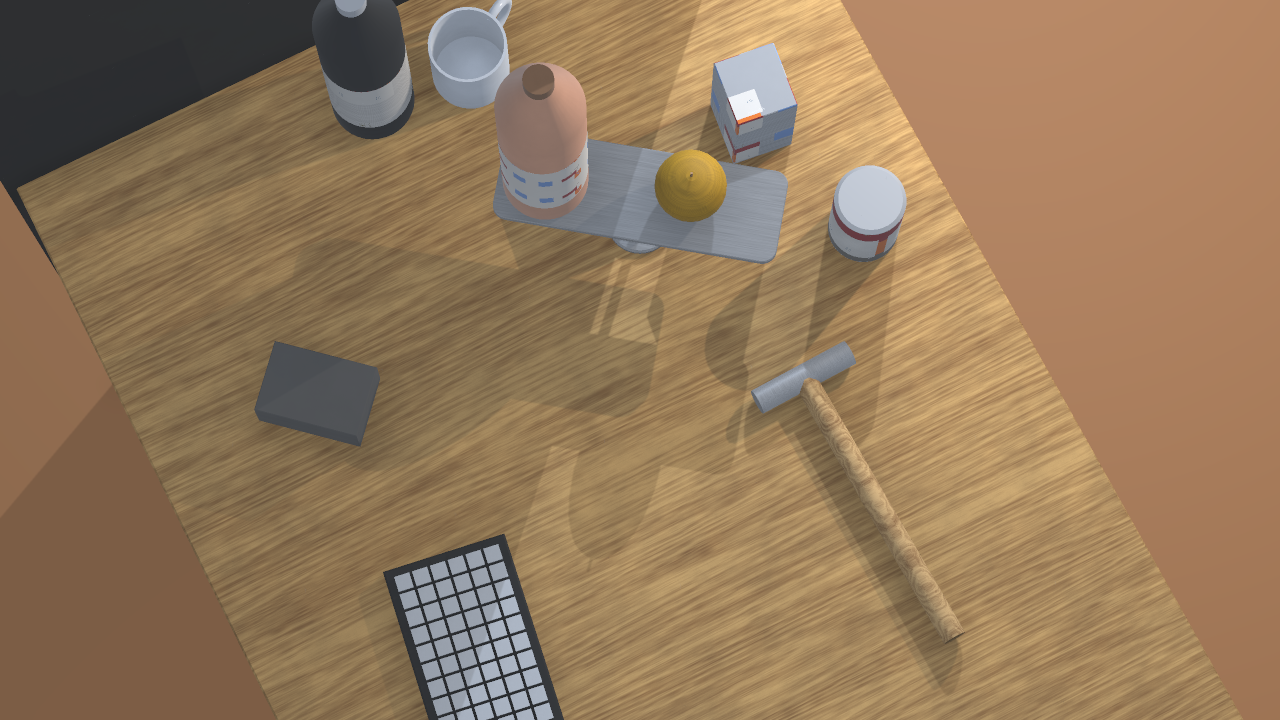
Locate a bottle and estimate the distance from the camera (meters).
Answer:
[364,65], 3.257 meters

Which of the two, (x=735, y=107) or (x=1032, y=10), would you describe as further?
(x=1032, y=10)

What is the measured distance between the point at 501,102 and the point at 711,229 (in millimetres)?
326

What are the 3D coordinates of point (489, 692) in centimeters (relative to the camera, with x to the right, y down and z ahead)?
(-15.2, 33.6, 332.4)

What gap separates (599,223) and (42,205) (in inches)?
23.52

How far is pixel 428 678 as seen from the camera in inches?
130.98

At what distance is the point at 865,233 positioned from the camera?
10.990 feet

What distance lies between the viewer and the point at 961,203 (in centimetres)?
438.0

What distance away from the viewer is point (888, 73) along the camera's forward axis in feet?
14.515

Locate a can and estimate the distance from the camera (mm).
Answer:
[866, 213], 3352 mm

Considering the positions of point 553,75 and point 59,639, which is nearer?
point 553,75

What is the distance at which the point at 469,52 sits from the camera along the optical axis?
11.492 feet

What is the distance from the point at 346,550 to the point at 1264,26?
1693 mm

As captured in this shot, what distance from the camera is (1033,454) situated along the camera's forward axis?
11.169ft

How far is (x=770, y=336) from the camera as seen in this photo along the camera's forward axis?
343.3cm

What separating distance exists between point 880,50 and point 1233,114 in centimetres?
48.0

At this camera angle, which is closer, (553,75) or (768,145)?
(553,75)

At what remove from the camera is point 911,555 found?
10.997 ft

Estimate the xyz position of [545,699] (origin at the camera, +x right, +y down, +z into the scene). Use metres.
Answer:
(-0.095, 0.343, 3.322)
